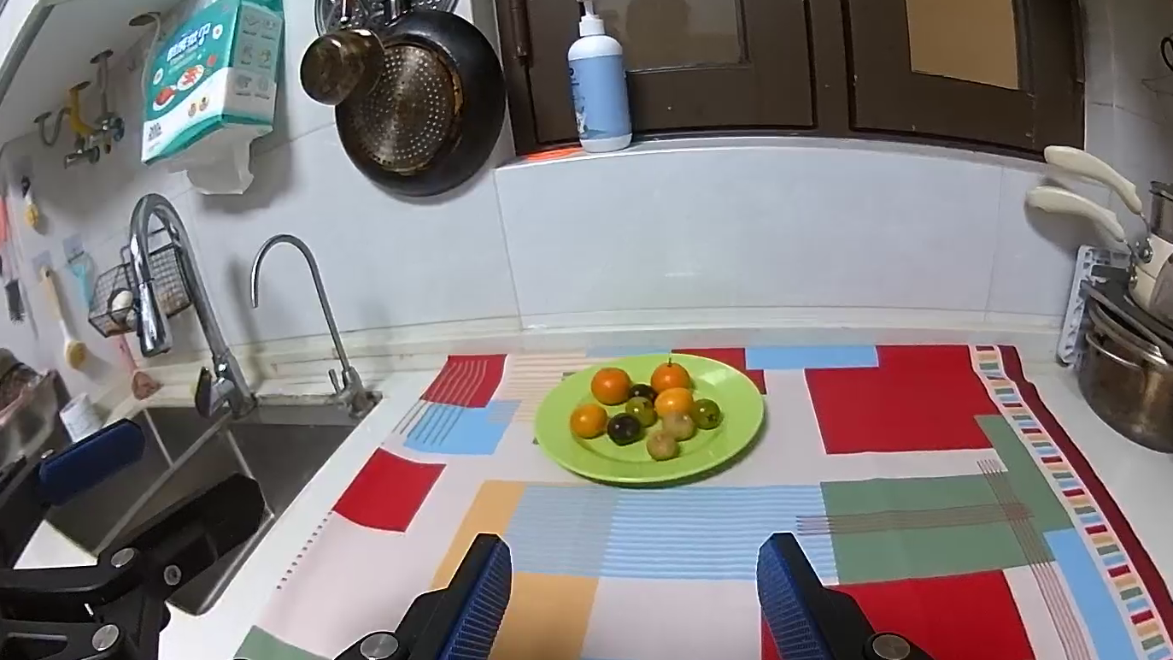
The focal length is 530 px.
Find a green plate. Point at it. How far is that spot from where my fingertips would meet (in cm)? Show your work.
Where the fingertips would meet: at (638, 546), depth ≈ 12.9 cm
Green plate: at (600, 460), depth ≈ 45.1 cm
Ahead = object depth - fingertip depth = 45.1 - 12.9 = 32.2 cm
Right of the fingertips ≈ -3.1 cm
Down from the fingertips ≈ 1.4 cm
Straight-line distance = sqrt(ahead^2 + right^2 + down^2) = sqrt(32.2^2 + (-3.1)^2 + 1.4^2) = 32.4 cm
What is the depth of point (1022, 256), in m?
0.493
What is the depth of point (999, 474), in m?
0.387
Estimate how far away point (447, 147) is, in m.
0.492
